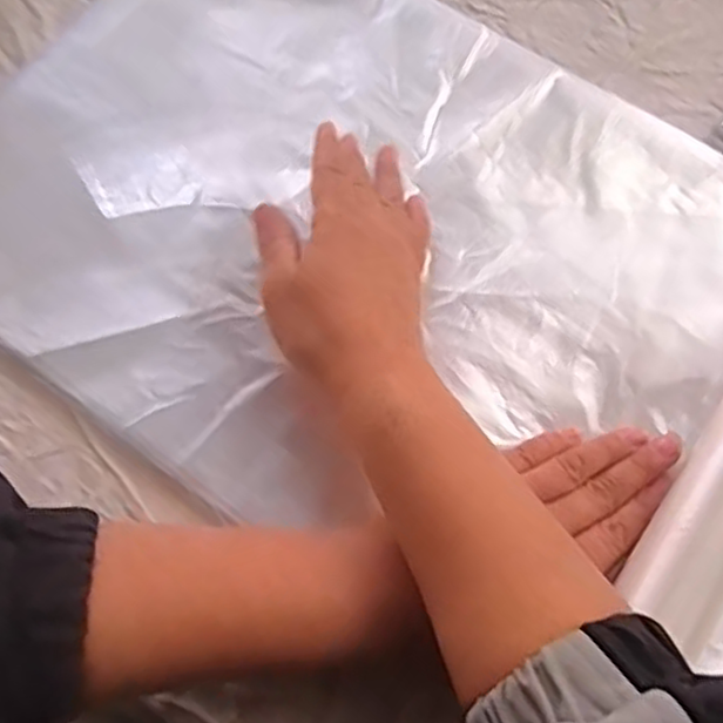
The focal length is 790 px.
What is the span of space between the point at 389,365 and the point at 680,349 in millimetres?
160

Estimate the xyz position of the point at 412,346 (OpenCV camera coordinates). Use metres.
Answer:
(0.021, -0.006, 0.323)

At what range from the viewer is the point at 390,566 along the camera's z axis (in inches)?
12.45

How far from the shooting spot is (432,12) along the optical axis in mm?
451

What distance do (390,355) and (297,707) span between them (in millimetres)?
153

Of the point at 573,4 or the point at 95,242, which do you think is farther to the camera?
the point at 573,4

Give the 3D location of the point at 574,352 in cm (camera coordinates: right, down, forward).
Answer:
(10.3, -0.5, 38.2)

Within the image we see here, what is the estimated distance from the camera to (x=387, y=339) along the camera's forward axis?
0.32 meters

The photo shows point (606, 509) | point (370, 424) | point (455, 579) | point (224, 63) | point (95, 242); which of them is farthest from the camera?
point (224, 63)

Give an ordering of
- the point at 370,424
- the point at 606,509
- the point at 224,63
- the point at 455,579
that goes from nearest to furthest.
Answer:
the point at 455,579
the point at 370,424
the point at 606,509
the point at 224,63

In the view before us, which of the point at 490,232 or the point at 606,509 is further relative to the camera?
the point at 490,232

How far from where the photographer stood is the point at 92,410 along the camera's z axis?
1.234ft

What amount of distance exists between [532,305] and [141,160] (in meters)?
0.22

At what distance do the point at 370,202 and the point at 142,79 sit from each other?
0.16m

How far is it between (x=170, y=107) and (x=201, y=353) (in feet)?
0.47

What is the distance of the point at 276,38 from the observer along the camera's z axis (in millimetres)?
448

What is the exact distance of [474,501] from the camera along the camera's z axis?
0.27 metres

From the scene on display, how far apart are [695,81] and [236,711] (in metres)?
0.41

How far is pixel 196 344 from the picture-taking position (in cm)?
38.5

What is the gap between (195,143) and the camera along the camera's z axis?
1.360ft

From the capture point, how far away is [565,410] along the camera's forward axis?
37.6cm

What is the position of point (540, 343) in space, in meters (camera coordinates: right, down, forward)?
(0.087, -0.009, 0.384)
